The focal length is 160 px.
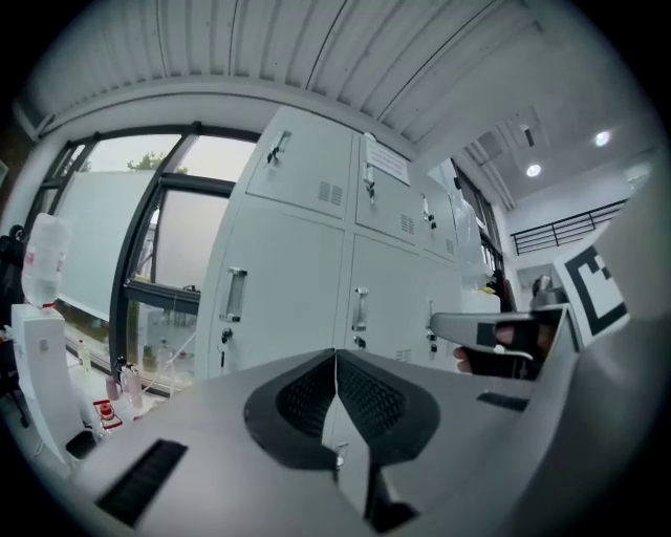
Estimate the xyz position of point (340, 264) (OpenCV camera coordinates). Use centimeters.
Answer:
(1.4, -1.3, 39.0)

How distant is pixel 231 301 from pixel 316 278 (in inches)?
7.38

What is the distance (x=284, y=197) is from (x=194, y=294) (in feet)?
3.12

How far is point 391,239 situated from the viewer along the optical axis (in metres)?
0.47

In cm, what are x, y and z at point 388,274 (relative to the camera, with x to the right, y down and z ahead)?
(15.6, 1.3, 44.6)

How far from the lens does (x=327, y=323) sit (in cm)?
35.3

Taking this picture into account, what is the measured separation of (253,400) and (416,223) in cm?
64.2

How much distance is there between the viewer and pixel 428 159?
128.3 centimetres

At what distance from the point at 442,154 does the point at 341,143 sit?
56.31 inches

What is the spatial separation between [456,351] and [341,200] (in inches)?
16.62

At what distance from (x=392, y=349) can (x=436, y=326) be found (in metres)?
0.32

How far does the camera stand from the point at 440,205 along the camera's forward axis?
662 millimetres

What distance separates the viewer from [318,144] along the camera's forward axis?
434 mm

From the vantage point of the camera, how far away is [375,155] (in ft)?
1.73

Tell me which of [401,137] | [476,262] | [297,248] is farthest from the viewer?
[401,137]

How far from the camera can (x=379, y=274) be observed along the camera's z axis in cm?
43.2

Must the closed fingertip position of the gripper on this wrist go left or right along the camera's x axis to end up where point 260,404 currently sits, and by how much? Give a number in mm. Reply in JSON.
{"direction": "left", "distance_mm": 34}

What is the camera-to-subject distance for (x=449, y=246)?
621 millimetres

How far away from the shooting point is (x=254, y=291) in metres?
0.30

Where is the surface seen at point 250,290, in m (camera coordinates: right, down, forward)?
(-0.173, 0.041, 0.300)

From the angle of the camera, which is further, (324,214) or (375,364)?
(324,214)

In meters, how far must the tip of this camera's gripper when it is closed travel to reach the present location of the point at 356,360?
0.02

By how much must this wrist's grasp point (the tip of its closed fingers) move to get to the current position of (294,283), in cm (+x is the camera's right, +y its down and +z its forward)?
(-9.7, -2.3, 22.8)

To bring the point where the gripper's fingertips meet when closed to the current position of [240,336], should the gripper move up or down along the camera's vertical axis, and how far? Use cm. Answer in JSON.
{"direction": "down", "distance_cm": 8.0}

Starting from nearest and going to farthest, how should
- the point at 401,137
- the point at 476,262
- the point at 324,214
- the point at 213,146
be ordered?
the point at 324,214
the point at 476,262
the point at 213,146
the point at 401,137

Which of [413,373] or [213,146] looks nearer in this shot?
[413,373]

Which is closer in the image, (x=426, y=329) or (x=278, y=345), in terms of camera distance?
(x=278, y=345)
